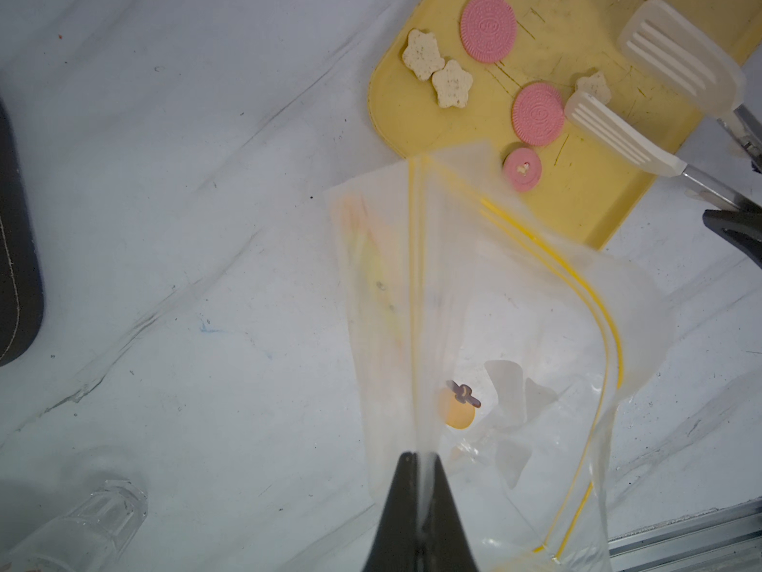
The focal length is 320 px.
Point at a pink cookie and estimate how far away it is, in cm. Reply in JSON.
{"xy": [489, 21], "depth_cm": 23.5}
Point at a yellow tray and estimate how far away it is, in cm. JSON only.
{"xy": [589, 190], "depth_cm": 27.0}
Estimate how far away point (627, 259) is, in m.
0.288
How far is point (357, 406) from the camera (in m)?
0.279
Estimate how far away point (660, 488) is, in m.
0.336
